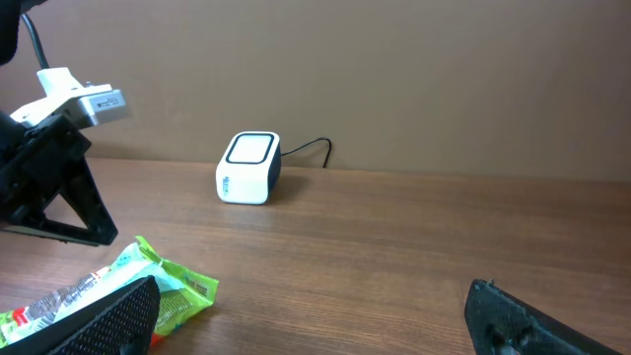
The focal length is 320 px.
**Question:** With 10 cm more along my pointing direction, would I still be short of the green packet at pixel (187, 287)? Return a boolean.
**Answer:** true

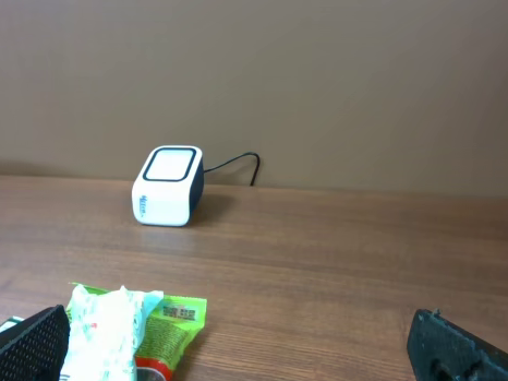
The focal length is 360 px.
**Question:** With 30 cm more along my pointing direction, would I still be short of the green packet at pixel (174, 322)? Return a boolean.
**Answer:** false

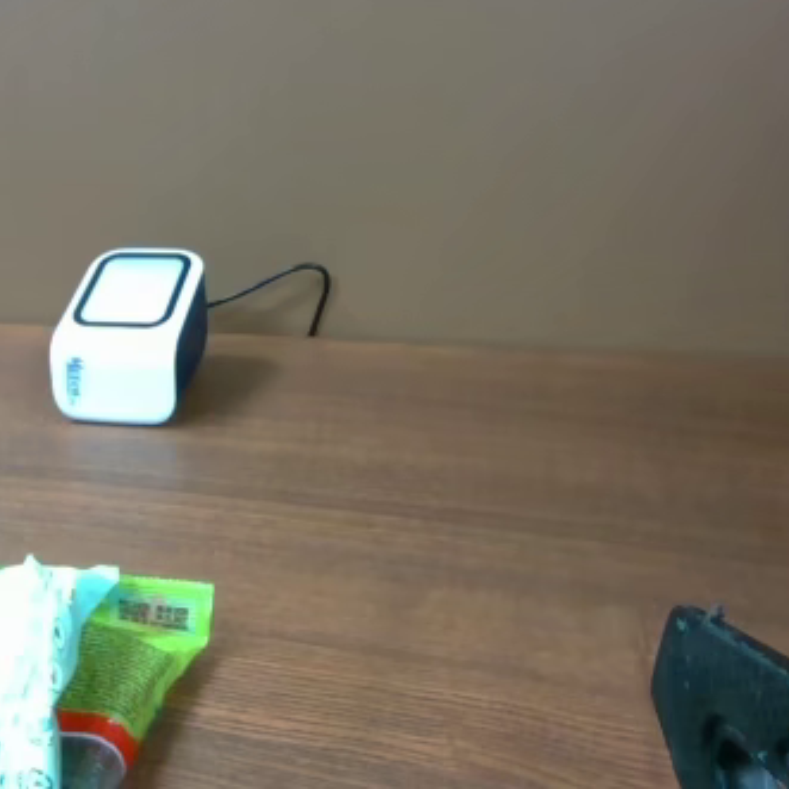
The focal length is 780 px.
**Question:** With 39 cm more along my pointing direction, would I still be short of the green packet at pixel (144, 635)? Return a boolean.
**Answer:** false

